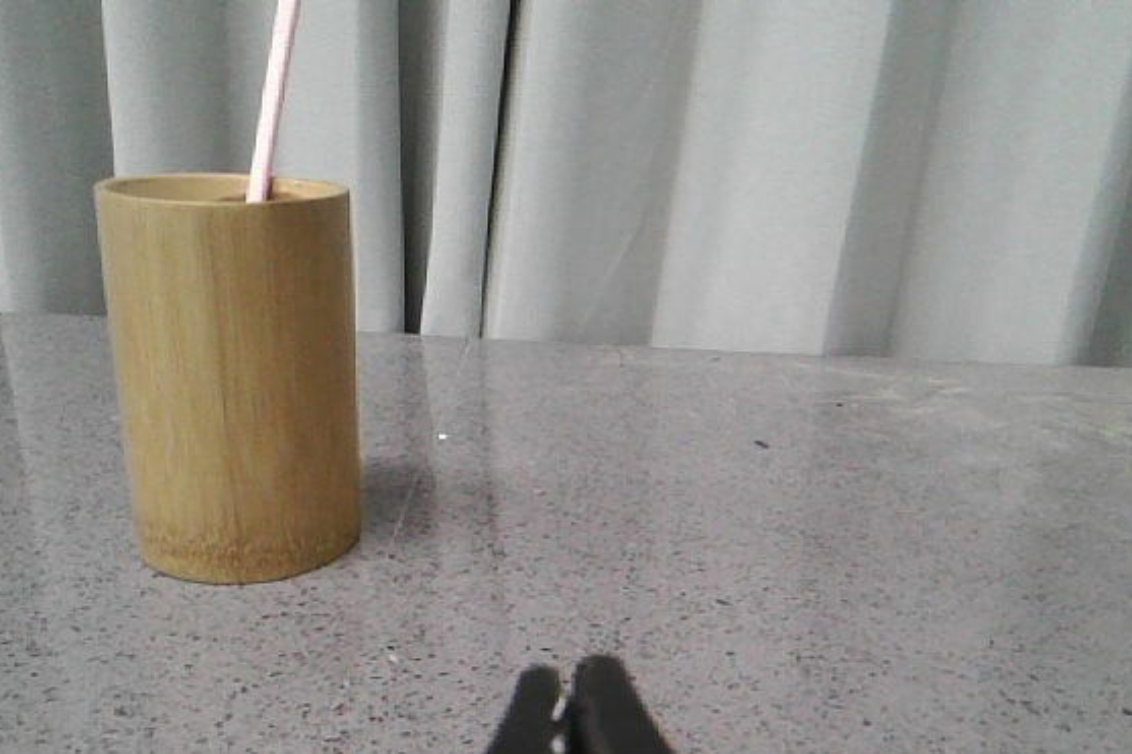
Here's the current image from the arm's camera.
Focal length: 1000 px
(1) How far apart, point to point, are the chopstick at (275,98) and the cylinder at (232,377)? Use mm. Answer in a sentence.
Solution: It comes to 104 millimetres.
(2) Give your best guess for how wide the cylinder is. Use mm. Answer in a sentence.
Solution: It's about 75 millimetres across.
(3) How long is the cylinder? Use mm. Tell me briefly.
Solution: close to 148 millimetres
